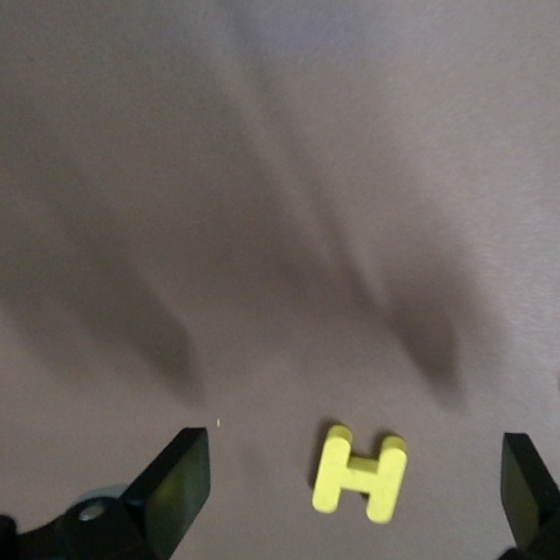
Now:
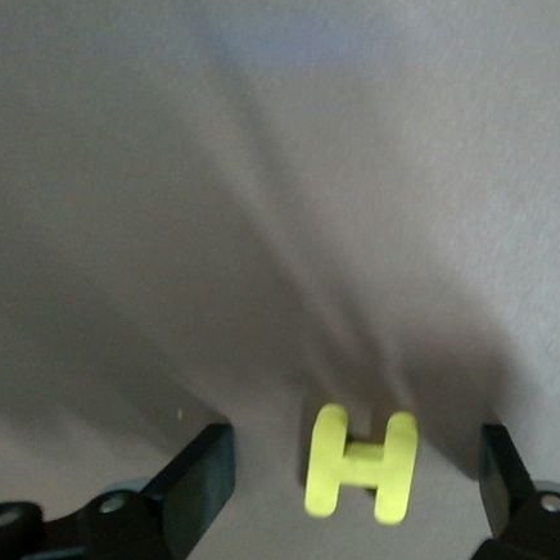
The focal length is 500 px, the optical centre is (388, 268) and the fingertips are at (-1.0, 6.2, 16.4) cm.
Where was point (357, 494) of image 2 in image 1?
[353, 497]
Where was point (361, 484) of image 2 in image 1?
[358, 490]
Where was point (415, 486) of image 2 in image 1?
[401, 495]
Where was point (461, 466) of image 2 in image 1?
[439, 484]
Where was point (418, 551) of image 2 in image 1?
[399, 546]
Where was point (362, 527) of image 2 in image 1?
[356, 523]
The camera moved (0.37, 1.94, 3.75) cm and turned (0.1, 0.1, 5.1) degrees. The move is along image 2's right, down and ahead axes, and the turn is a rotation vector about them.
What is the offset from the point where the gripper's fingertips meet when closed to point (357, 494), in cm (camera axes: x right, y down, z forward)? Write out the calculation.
Same point in image 1: (353, 497)
Lens distortion: small
Without the rotation = (353, 497) rotated by (-0.1, -0.1, -5.1) degrees = (373, 500)
Disparity in x = 373 − 357 = 16 px
Pixels from centre = 373 − 388 = -15 px
Depth = (focal length × move right − pixels from centre × move ahead) / disparity = (500 × 0.37 − (-15) × 3.75) / 16 = (185 − (-56.25)) / 16 = 241.25 / 16 = 15.1 cm
Right of the camera = (x − centre x) × depth / focal length = (357 − 388) × 15.1 / 500 = -0.9 cm
Down from the camera = (y − centre y) × depth / focal length = (494 − 268) × 15.1 / 500 = 6.8 cm
From the fingertips = (right, down, depth) − fingertips = (-0.9, 6.8, 15.1) − (-1.0, 6.2, 16.4) = (0.1, 0.6, -1.3) cm
If I closed now, would that point be between the fingertips? yes
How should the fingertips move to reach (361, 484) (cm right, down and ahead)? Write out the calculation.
Same point in image 1: (358, 490)
Lens distortion: small
Without the rotation = (358, 490) rotated by (-0.1, -0.1, -5.1) degrees = (377, 493)
Disparity in x = 377 − 361 = 16 px
Pixels from centre = 377 − 388 = -11 px
Depth = (focal length × move right − pixels from centre × move ahead) / disparity = (500 × 0.37 − (-11) × 3.75) / 16 = (185 − (-41.25)) / 16 = 226.25 / 16 = 14.1 cm
Right of the camera = (x − centre x) × depth / focal length = (361 − 388) × 14.1 / 500 = -0.8 cm
Down from the camera = (y − centre y) × depth / focal length = (484 − 268) × 14.1 / 500 = 6.1 cm
From the fingertips = (right, down, depth) − fingertips = (-0.8, 6.1, 14.1) − (-1.0, 6.2, 16.4) = (0.2, -0.1, -2.3) cm
If I closed now, would that point be between the fingertips? yes
